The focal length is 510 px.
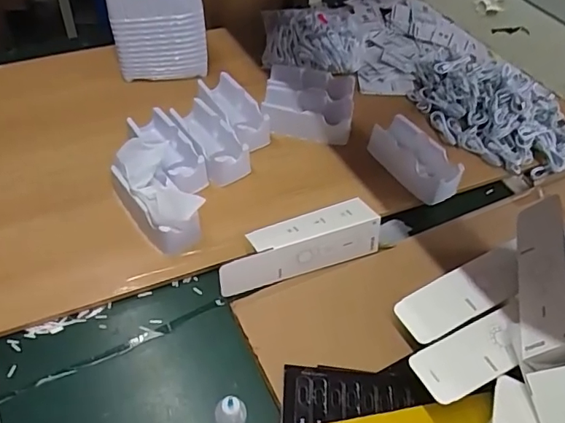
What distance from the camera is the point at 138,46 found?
36.41 inches

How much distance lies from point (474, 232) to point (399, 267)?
151mm

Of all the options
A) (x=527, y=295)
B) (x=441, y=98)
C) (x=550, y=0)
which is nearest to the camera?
(x=550, y=0)

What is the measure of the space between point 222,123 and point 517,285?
1.642 ft

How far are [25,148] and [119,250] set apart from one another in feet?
0.929

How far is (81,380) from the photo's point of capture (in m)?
0.622

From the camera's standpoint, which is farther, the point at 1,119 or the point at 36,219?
the point at 1,119

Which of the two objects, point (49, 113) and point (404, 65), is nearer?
point (49, 113)

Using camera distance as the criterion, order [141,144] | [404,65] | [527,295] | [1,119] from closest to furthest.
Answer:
[527,295], [141,144], [1,119], [404,65]

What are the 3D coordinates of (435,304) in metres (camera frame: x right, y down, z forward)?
(0.192, 0.117, 0.649)

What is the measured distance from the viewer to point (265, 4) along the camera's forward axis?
4.279 feet

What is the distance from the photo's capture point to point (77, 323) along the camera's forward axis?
2.193ft

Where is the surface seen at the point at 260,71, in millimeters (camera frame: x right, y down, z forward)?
(-46, -289, 1058)

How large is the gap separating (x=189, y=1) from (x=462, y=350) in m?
0.686

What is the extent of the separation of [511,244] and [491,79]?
0.442 metres

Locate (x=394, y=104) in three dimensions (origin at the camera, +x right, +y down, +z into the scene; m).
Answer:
(0.223, -0.213, 1.027)

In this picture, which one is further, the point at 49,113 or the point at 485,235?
the point at 49,113

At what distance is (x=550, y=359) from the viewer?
55.0 cm

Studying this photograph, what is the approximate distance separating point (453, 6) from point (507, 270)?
386 mm

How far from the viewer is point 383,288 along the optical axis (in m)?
0.712

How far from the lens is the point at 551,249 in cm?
64.4

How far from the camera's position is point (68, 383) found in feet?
2.028

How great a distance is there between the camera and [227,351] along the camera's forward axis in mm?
663
